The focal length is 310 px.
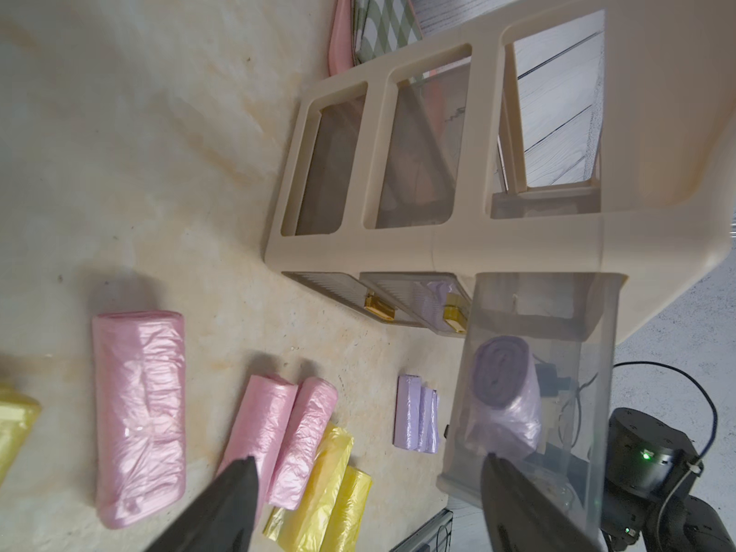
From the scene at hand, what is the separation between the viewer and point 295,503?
0.24 m

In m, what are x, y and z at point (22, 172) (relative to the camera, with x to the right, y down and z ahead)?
(-0.150, -0.042, 0.132)

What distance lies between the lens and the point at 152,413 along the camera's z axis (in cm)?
15.3

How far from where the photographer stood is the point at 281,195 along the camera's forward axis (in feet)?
0.82

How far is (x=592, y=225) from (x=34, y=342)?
0.826ft

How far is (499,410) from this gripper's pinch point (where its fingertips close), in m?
0.08

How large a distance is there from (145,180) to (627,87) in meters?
0.25

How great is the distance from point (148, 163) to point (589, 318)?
0.24m

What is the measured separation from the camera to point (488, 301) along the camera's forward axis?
6.39 inches

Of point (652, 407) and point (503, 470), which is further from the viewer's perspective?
point (652, 407)

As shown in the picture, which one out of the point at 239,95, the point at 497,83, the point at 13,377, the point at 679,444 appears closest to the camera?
the point at 13,377

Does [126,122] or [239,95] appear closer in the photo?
[126,122]

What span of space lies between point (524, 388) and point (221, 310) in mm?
191

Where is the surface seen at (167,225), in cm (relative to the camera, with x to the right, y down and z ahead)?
(-12.0, -2.8, 18.3)

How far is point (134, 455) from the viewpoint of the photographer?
145mm

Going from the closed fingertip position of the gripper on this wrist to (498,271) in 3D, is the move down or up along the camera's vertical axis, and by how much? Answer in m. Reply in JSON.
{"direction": "up", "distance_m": 0.057}

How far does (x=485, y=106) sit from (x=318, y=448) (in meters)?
0.28

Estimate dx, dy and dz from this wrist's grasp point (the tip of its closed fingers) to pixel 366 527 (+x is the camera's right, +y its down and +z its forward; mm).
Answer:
(0, 261, 306)

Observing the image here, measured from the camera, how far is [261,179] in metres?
0.24

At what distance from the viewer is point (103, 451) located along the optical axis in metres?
0.14

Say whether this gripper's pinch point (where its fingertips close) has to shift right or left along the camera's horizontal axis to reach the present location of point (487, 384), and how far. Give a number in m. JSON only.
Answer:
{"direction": "right", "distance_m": 0.060}

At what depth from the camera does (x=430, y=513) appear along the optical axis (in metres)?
0.64

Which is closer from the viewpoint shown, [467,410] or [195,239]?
[467,410]

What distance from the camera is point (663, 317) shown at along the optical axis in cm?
71.4

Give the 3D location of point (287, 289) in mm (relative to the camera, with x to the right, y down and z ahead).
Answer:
(-71, 12, 269)

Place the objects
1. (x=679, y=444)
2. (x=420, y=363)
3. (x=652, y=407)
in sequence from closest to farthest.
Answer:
1. (x=679, y=444)
2. (x=420, y=363)
3. (x=652, y=407)

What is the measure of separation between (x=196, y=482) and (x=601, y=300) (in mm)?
254
